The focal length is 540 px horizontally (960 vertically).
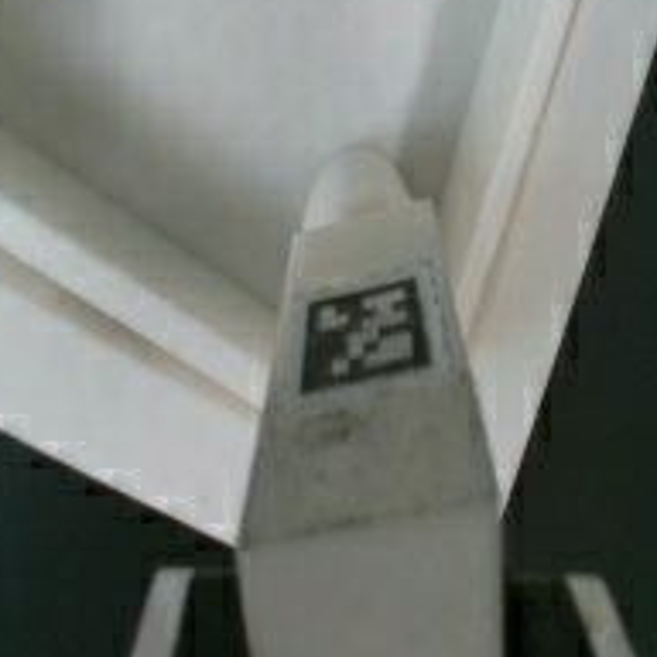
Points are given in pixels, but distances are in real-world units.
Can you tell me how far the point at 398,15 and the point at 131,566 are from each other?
0.404ft

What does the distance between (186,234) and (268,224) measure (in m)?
0.023

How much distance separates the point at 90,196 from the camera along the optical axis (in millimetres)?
143

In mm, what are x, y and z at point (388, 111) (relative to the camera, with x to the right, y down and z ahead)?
(17, -34, 150)

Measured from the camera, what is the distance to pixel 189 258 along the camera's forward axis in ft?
0.494

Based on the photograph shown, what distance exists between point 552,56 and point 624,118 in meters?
0.021

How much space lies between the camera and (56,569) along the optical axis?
6.65 inches

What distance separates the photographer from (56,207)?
0.427 ft

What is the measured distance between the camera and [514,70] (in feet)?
0.425

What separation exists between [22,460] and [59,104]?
2.41 inches

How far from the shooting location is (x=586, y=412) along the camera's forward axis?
0.178m

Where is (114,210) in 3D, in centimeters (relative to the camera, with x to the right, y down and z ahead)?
(-5.7, -1.8, 14.5)

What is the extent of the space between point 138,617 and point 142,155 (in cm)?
8.4

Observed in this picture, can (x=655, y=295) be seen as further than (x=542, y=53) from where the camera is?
Yes

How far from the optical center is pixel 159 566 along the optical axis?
172mm

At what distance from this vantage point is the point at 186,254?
150 mm

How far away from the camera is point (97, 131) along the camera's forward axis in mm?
143

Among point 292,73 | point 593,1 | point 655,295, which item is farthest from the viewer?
point 655,295

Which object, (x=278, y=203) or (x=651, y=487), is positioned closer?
(x=278, y=203)

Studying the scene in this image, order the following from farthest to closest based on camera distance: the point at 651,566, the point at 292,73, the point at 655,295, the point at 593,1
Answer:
the point at 651,566 > the point at 655,295 > the point at 292,73 > the point at 593,1

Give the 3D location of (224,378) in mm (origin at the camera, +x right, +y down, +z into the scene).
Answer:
(-26, 7, 133)

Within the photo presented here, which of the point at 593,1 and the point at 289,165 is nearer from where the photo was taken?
the point at 593,1

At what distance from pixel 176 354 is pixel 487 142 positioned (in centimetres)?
8.2
